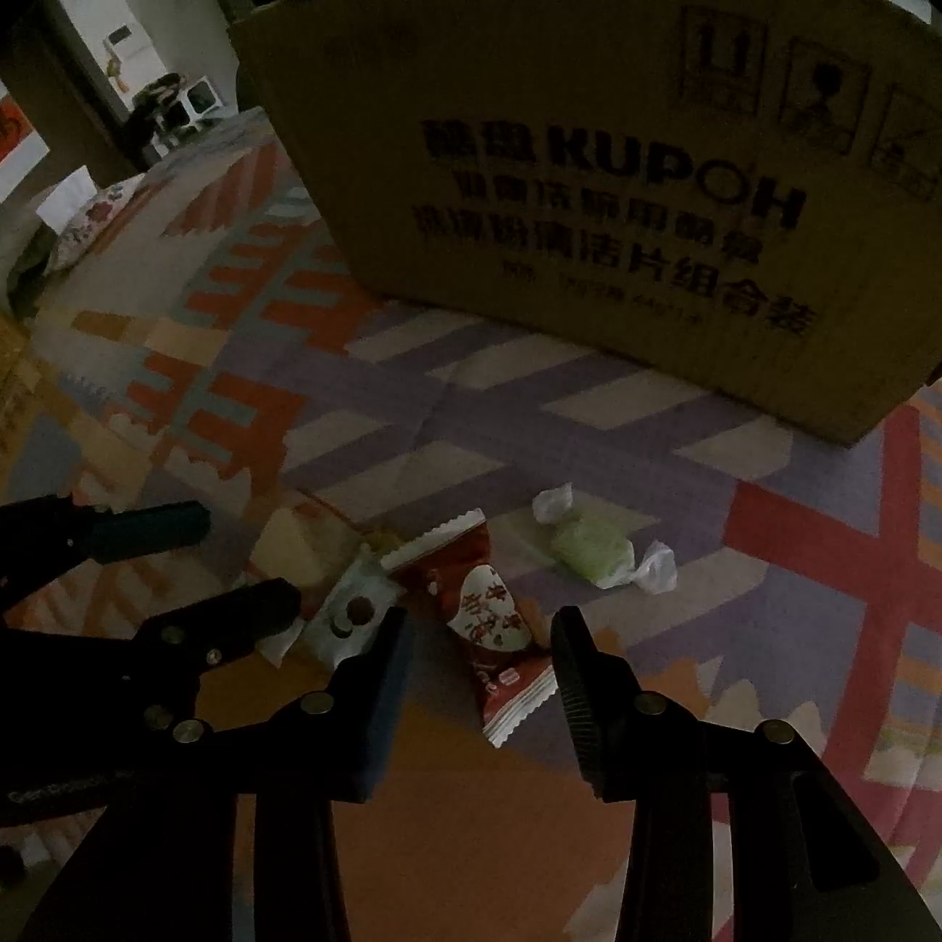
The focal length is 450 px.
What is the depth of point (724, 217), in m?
0.082
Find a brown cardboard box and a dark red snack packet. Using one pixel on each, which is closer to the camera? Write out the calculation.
Brown cardboard box: pixel (779, 204), depth ≈ 6.9 cm
Dark red snack packet: pixel (445, 564), depth ≈ 13.1 cm
Depths: 6.9 < 13.1
Answer: brown cardboard box
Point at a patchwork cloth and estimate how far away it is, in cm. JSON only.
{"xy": [795, 527], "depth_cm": 13.0}
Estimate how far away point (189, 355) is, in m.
0.220
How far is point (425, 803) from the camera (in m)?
0.122
